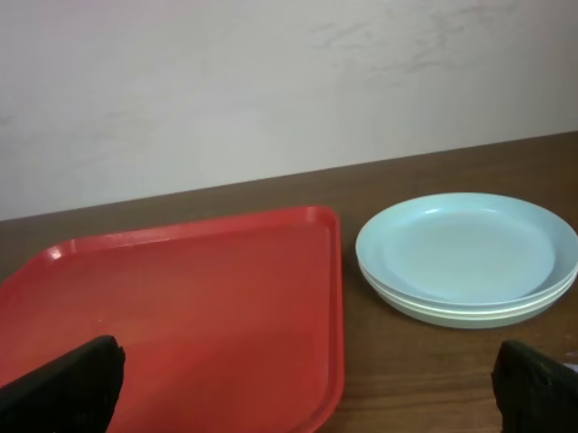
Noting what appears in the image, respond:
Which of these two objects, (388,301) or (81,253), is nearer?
(388,301)

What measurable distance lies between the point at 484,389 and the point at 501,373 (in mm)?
197

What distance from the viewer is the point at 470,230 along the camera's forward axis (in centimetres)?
38.5

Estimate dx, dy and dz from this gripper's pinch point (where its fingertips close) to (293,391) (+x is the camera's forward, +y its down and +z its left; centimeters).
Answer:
(18.8, 9.3, 0.1)

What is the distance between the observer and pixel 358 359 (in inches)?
11.68

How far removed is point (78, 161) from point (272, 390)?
55.3 cm

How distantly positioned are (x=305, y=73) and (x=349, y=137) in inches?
4.49

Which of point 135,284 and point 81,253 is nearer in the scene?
point 135,284

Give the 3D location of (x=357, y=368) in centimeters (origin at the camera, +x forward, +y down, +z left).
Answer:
(29.0, 11.4, -5.1)

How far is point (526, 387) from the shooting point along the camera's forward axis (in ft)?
0.26

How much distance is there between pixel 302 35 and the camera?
0.52 metres

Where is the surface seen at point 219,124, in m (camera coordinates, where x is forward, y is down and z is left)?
(0.603, -0.141, 0.105)

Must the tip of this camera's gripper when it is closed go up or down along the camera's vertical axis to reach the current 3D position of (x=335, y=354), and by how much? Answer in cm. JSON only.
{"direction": "down", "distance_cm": 6.6}

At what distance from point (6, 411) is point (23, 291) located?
0.51m

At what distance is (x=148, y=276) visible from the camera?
45.6 cm

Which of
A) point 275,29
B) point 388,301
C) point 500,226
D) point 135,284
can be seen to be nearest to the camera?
point 388,301

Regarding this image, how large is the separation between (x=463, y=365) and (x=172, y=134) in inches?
20.44

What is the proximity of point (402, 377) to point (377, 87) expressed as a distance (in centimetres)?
40.5

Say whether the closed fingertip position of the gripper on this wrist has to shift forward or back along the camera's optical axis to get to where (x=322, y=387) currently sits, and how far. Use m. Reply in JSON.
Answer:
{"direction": "forward", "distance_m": 0.185}

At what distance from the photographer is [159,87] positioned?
23.00 inches

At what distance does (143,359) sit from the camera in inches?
13.59

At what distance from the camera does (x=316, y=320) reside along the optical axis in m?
0.34

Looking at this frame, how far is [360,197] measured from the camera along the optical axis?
508mm

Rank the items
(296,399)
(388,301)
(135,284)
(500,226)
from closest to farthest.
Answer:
(296,399)
(388,301)
(500,226)
(135,284)

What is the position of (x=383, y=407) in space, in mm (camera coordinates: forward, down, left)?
(259, 128, -63)

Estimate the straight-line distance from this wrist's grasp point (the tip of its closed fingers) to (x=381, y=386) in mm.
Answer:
206

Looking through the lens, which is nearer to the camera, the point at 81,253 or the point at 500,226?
the point at 500,226
